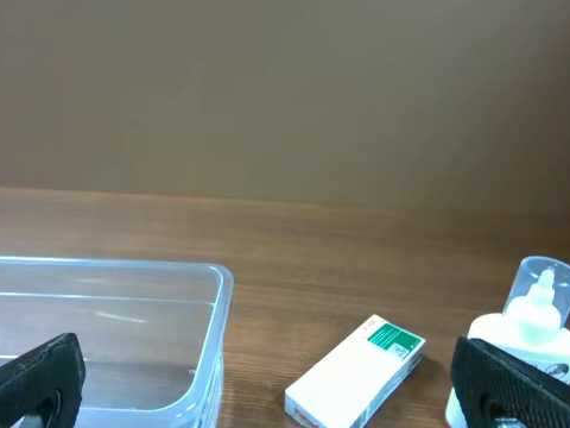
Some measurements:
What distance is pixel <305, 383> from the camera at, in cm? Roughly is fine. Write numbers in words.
twenty-eight centimetres
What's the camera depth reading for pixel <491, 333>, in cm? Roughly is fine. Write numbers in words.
twenty-four centimetres
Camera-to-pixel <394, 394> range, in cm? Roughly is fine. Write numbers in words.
thirty-one centimetres
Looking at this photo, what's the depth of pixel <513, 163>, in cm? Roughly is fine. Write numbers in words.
fifty-eight centimetres
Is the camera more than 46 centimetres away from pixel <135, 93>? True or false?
true
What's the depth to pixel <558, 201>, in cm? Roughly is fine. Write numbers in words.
sixty centimetres
